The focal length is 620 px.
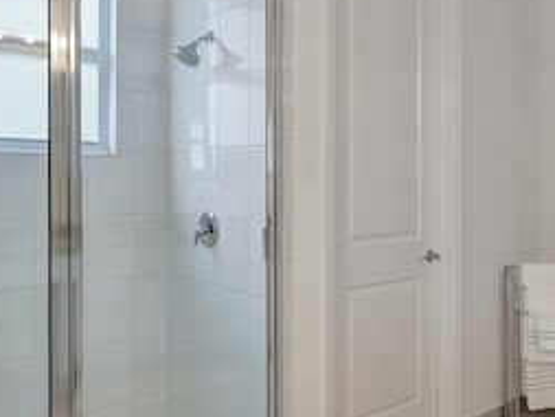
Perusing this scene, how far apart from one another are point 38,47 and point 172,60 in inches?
21.9

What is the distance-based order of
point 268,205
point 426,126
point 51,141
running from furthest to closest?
point 426,126 > point 268,205 > point 51,141

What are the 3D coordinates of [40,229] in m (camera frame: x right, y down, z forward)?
(-0.73, 0.06, 2.03)

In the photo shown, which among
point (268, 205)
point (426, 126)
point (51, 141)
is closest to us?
point (51, 141)

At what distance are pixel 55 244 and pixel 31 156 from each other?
0.98ft

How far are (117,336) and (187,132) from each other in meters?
0.81

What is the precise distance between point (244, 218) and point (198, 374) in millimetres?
666

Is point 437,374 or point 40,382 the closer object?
point 40,382

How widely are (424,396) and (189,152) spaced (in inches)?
60.1

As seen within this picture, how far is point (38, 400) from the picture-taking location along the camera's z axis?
207 centimetres

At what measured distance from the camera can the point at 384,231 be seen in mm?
2630

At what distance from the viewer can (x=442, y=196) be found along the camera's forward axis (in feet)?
9.08

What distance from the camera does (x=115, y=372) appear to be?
2.34 m

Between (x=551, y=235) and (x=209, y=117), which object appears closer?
(x=209, y=117)

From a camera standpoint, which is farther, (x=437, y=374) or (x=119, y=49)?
(x=437, y=374)

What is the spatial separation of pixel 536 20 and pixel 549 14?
0.07 metres

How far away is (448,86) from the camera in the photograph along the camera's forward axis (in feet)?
8.99

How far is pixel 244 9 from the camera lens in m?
2.33

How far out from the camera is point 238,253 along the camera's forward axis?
242 cm

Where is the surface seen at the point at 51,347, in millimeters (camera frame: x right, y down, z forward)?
(-683, 424, 1990)

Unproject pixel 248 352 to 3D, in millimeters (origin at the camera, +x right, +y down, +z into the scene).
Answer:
(-98, 549, 2418)

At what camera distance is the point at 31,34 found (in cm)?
202

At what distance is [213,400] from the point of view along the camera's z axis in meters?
2.51
